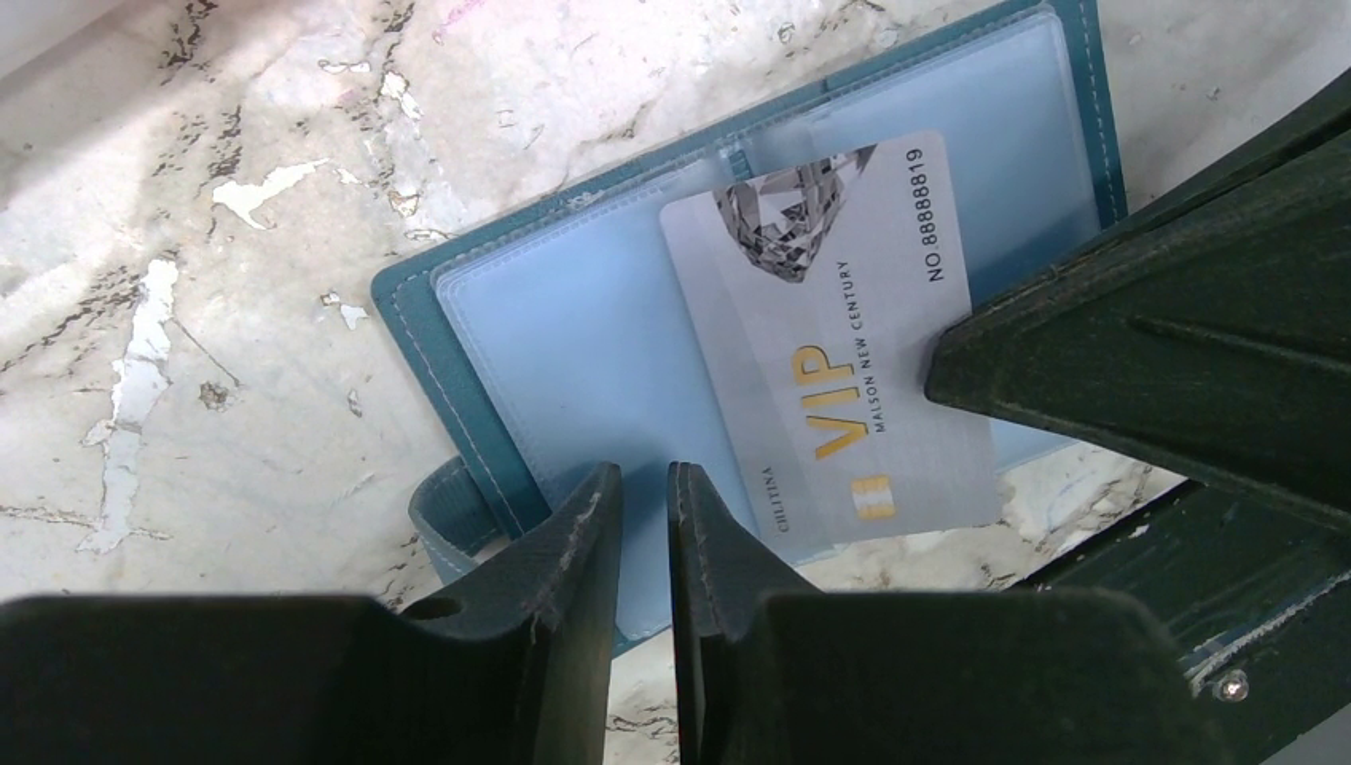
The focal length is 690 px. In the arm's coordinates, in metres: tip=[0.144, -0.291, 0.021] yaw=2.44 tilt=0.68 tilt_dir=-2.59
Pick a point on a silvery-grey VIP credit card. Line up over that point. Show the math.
Silvery-grey VIP credit card: pixel (818, 247)
Where the gripper would land: (645, 472)
Error right in the image: about 0.035 m
Error up in the image: about 0.049 m
Image right, in the arm's axes = (cos(yaw), sin(yaw)) = (cos(2.44), sin(2.44)) = (-0.764, 0.645)
Image up, in the arm's axes = (-sin(yaw), cos(yaw)) = (-0.645, -0.764)
Move = error right * image right + error up * image up = 0.035 * (-0.764, 0.645) + 0.049 * (-0.645, -0.764) = (-0.058, -0.015) m
Goal = tip + move = (0.144, -0.291) + (-0.058, -0.015) = (0.086, -0.306) m
Distance to move = sqrt((-0.058)^2 + (-0.015)^2) = 0.060 m
Lined up already (within 0.02 m)? 0.060 >= 0.02, so no
